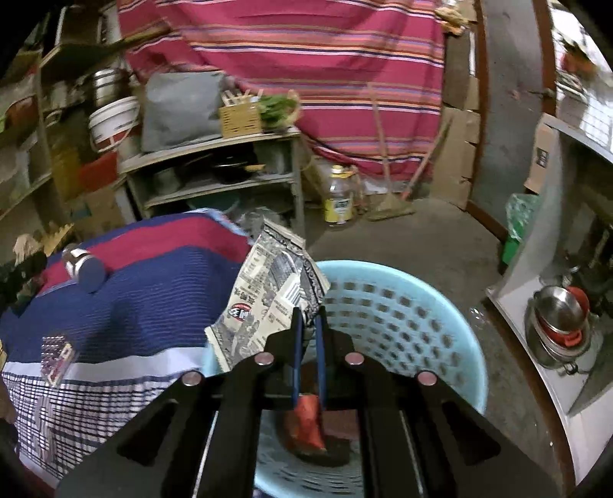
In camera coordinates, the spot at 413,317 has a depth of 255 millimetres.
Comparing the spot at 484,116 and the red wrapper at 307,421, the smaller distance from the camera belongs to the red wrapper at 307,421.
Checking the light blue basket at 402,306 against the printed grey snack wrapper at 268,295, the one with less depth is the printed grey snack wrapper.
The distance from the camera to the spot at 218,267 is 316 millimetres.
